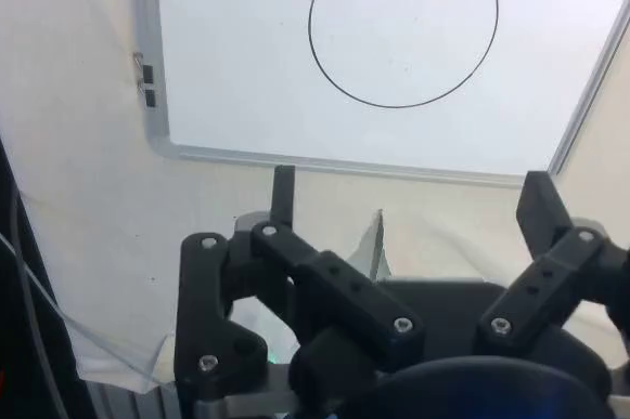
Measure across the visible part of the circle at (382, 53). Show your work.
Real size ≈ 14.0 cm
Opposite edges: (315, 53), (484, 53)
Size in the image = 484 − 315 = 169 px
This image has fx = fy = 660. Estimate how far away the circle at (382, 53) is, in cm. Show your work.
Depth = focal length × real size / size in the image = 660 × 14.0 / 169 = 54.7 cm
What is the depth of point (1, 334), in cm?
94.7
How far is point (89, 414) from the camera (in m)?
1.010
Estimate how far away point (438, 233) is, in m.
0.710
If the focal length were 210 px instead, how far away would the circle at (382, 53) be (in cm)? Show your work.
Depth = focal length × real size / size in the image = 210 × 14.0 / 169 = 17.4 cm
